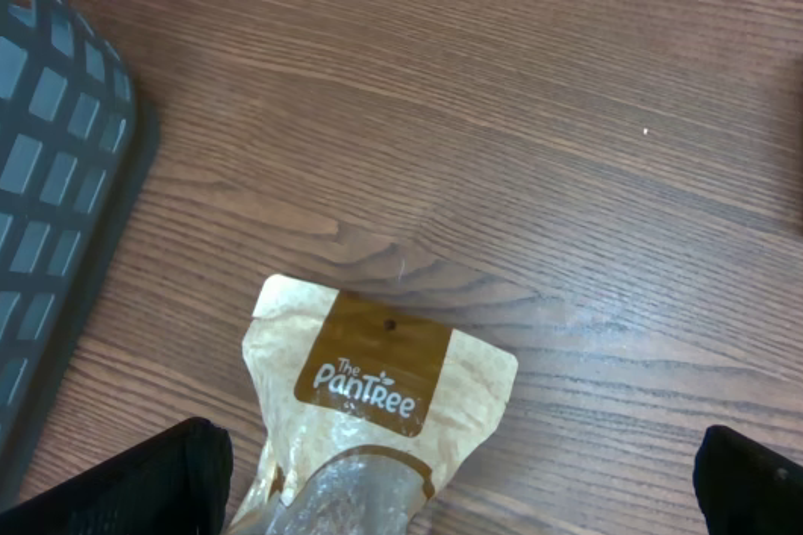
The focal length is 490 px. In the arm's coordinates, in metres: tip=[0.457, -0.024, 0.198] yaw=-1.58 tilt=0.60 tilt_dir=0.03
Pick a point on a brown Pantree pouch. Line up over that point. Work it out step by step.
Brown Pantree pouch: at (384, 387)
Where the gripper would land: (464, 383)
Offset right in the image ~ -0.041 m
Offset up in the image ~ -0.001 m
Image right, in the arm's axes = (cos(yaw), sin(yaw)) = (cos(-1.58), sin(-1.58)) = (-0.009, -1.000)
Image up, in the arm's axes = (-sin(yaw), cos(yaw)) = (1.000, -0.009)
Move = offset right * image right + offset up * image up = -0.041 * (-0.009, -1.000) + (-0.001) * (1.000, -0.009) = (-0.001, 0.041) m
Goal = tip + move = (0.457, -0.024) + (-0.001, 0.041) = (0.456, 0.017) m
Length of the move = sqrt((-0.001)**2 + 0.041**2) = 0.041 m
Lined up before moving (within 0.02 m)? 0.041 >= 0.02, so no
